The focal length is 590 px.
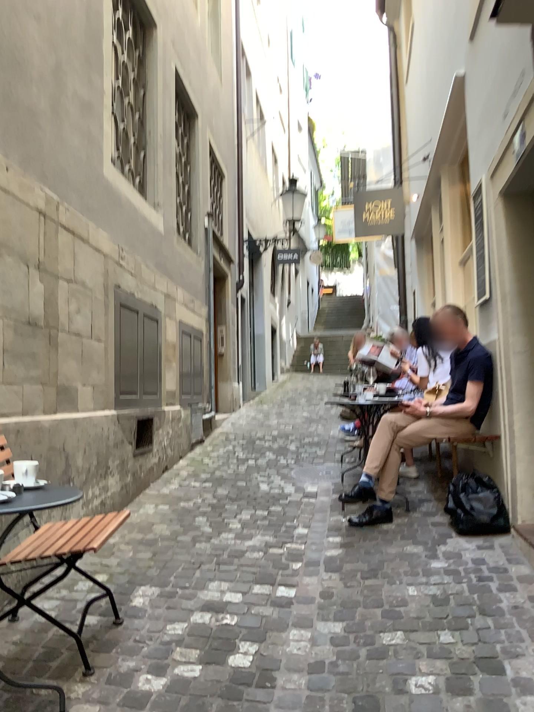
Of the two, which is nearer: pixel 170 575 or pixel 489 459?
pixel 170 575

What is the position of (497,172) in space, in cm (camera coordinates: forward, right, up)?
(336, 130, 103)

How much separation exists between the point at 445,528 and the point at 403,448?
0.54 meters

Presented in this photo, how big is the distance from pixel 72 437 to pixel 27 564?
50.5 inches

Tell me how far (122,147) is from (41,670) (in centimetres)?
367

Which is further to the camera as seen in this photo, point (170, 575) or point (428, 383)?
point (428, 383)

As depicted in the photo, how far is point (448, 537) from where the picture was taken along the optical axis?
11.1ft

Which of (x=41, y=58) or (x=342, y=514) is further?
(x=342, y=514)

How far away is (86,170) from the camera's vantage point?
12.4 ft

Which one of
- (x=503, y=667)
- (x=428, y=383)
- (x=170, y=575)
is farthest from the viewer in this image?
(x=428, y=383)

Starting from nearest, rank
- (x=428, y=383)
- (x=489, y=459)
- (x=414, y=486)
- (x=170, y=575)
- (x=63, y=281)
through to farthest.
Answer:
(x=170, y=575) < (x=63, y=281) < (x=489, y=459) < (x=414, y=486) < (x=428, y=383)

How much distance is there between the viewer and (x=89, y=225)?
3703mm

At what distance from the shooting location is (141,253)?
4.86 metres

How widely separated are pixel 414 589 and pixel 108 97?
146 inches

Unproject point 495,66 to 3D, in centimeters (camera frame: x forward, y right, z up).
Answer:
(337, 129, 163)

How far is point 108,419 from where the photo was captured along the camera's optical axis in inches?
156

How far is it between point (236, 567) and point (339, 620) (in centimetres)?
75

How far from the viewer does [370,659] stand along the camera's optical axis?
7.26 feet

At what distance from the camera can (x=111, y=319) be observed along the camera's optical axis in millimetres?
4066

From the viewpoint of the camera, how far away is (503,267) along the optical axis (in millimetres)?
3494

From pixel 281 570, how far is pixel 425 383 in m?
2.27

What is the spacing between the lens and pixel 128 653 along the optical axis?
2.28 metres

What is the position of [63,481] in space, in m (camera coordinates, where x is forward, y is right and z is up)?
(3.31, -1.14, -0.71)
